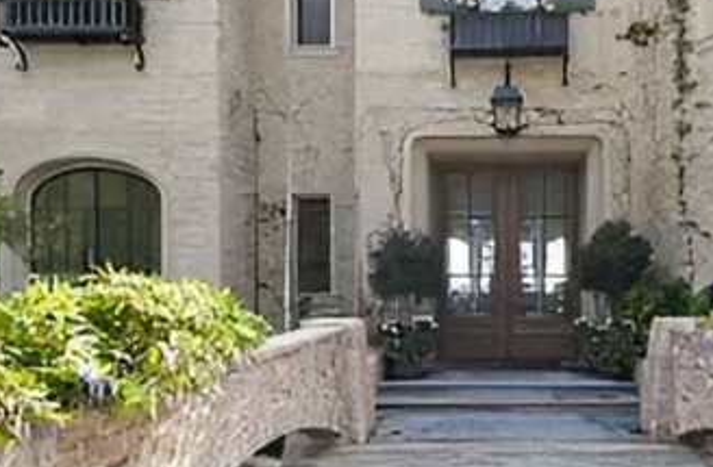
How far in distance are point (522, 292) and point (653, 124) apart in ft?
7.79

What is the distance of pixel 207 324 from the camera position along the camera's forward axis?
3.61 meters

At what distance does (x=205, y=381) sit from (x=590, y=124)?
672 cm

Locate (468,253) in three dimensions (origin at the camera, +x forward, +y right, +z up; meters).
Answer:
(9.69, 1.30, -0.23)

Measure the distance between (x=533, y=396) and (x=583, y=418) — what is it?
24.0 inches

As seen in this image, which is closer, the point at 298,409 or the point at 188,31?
the point at 298,409

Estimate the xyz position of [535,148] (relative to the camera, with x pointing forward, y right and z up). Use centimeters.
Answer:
(935, 202, 96)

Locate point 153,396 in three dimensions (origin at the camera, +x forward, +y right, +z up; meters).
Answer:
(2.95, -0.67, -0.55)

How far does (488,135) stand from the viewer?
9250 mm

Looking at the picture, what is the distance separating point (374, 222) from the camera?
9.39 metres

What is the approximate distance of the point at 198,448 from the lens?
11.9 feet

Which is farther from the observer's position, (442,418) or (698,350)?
(442,418)

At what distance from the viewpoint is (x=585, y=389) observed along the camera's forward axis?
7.48m

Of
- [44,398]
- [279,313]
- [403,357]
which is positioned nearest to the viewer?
[44,398]

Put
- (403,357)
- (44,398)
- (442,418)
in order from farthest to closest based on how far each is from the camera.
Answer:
(403,357), (442,418), (44,398)

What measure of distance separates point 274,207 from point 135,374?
7429 mm

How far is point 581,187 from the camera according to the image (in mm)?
9500

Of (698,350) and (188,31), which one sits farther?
(188,31)

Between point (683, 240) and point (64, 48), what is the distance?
6.86 meters

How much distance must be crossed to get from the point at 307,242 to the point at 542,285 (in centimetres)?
281

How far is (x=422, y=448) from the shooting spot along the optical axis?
587cm

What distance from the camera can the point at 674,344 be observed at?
5740 millimetres

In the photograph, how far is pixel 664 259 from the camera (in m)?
8.78
